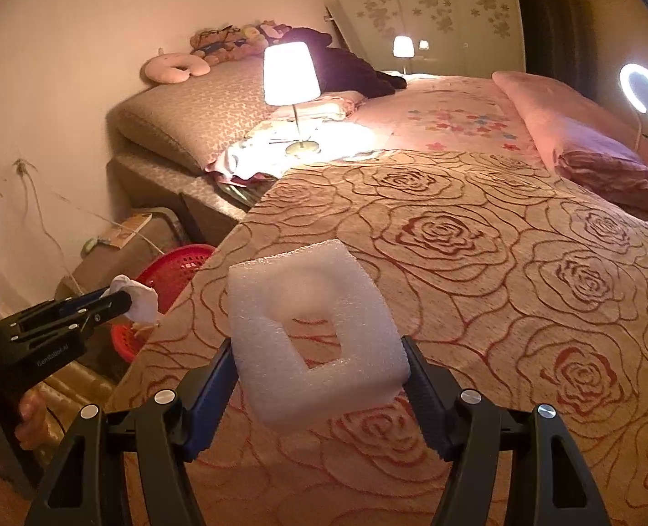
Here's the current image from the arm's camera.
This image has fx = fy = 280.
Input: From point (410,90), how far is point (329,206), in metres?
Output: About 1.453 metres.
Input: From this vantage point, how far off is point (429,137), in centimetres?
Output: 75.6 centimetres from the camera.
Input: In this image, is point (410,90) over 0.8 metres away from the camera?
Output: Yes
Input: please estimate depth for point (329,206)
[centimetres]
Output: Estimated at 29.1 centimetres.
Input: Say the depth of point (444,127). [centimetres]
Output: The depth is 80.1 centimetres.
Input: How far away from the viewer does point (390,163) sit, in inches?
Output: Roughly 13.8 inches.
